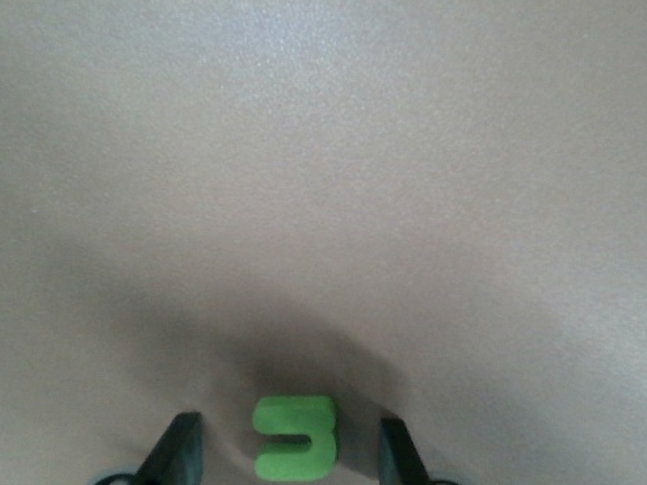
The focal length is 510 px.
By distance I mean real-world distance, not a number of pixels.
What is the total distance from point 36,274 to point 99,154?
41 millimetres

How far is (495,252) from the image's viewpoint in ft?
0.48

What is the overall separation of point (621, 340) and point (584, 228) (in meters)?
0.04

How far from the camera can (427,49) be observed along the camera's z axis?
140mm

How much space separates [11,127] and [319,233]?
0.09 m

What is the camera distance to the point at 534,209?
0.471ft

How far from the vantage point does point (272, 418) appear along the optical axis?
0.469ft

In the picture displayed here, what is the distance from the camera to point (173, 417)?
0.499 feet

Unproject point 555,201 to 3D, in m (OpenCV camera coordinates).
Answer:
(0.066, -0.012, 0.143)

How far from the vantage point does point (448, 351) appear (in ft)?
0.49

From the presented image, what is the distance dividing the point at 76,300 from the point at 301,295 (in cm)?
6.6

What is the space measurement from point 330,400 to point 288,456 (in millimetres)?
20

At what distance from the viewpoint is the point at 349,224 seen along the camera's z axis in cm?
14.5

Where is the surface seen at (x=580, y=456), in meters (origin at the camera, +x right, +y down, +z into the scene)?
(0.078, 0.065, 0.150)

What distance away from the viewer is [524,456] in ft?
0.49

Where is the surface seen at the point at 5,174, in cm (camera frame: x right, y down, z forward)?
(-9.1, -1.9, 14.6)

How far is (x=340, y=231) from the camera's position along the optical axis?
0.477 ft

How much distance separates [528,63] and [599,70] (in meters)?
0.02
